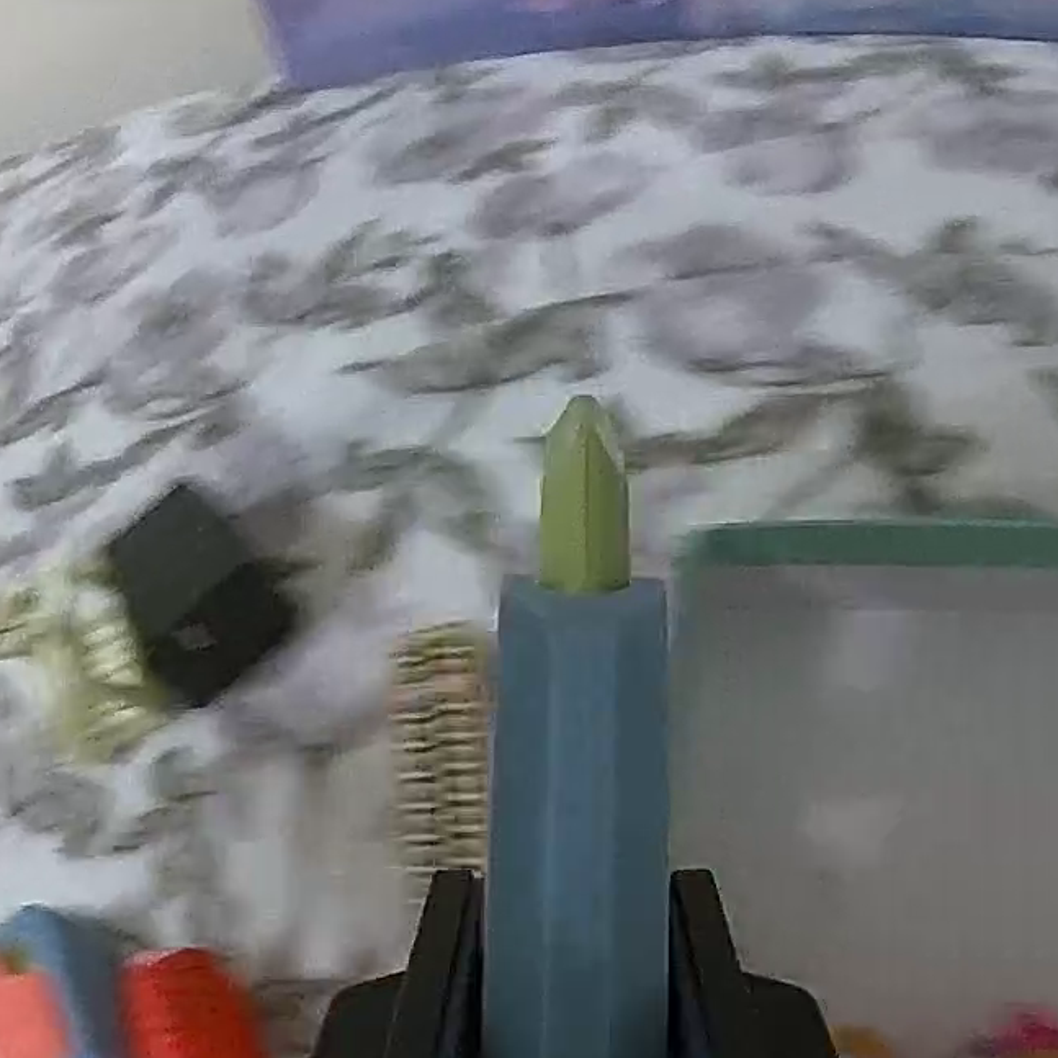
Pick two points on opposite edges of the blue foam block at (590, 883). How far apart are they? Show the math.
True size ≈ 1.8 cm
Endpoints: (487, 881), (665, 885)
Size in pixels = √((665 - 487)² + (885 - 881)²) = 178 px
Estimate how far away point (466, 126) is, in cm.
37.0
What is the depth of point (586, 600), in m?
0.106
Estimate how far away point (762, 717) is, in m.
0.217
